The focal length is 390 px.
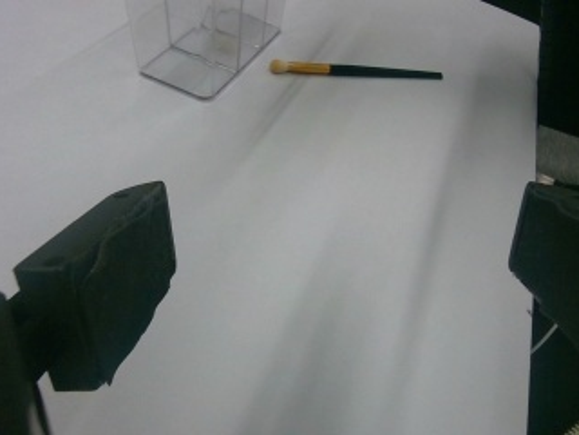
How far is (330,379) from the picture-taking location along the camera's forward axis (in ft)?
0.582

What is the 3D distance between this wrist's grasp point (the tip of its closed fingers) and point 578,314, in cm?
6.1

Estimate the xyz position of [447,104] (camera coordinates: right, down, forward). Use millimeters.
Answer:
(136, -97, 328)

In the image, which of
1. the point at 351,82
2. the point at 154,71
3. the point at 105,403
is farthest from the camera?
the point at 351,82

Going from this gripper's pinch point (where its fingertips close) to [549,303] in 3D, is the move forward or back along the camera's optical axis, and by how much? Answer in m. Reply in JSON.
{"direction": "back", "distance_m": 0.027}

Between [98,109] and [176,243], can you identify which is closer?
[176,243]

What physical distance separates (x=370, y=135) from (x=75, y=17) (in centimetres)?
24.8

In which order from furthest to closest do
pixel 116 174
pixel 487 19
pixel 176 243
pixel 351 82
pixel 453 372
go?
pixel 487 19 → pixel 351 82 → pixel 116 174 → pixel 176 243 → pixel 453 372

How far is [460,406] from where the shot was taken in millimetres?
177

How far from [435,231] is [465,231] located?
0.86 inches

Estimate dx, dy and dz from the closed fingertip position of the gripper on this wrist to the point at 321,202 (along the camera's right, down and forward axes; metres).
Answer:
(0.008, -0.005, 0.133)

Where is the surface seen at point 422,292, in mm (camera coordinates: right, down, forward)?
(73, 41, 212)

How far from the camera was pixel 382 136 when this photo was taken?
287 millimetres

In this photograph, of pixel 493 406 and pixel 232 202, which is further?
pixel 232 202

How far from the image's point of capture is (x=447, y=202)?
257 mm

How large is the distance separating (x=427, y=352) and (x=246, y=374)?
0.293 ft

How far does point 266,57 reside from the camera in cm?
32.3

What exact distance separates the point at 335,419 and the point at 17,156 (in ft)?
0.715

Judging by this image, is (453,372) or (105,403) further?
(453,372)

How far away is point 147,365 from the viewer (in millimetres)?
171

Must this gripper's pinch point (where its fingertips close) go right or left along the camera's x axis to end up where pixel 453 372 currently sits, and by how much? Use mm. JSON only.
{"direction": "right", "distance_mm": 68}

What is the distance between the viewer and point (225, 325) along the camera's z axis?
7.32 inches

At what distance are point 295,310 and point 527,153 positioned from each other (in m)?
0.240

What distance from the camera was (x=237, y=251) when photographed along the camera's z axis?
21.1 cm

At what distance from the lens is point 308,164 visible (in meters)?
0.258

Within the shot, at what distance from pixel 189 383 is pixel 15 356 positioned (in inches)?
4.95

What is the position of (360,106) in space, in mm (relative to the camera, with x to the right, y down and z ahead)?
(57, -88, 306)
